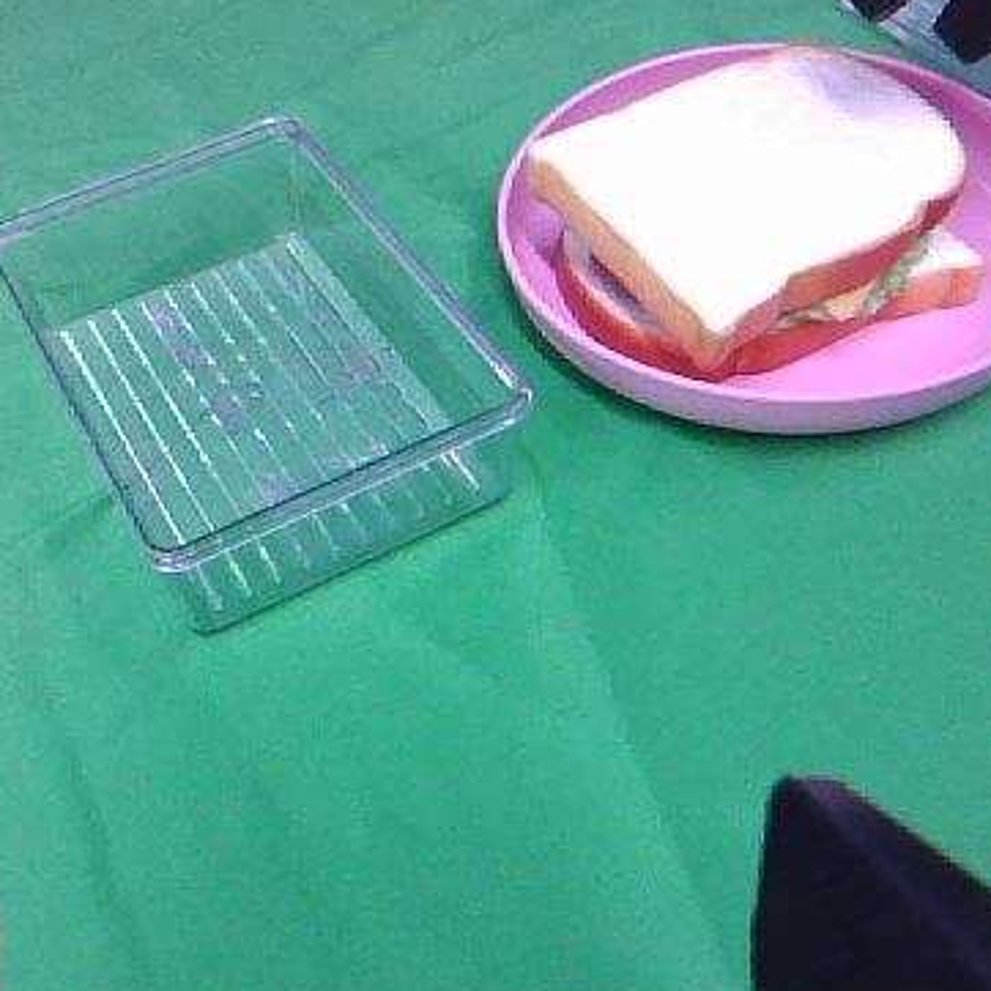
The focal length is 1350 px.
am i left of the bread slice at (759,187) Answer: Yes
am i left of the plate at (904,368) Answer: Yes
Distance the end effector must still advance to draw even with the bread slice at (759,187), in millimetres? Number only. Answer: 393
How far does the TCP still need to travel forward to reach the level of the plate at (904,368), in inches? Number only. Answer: 14.5
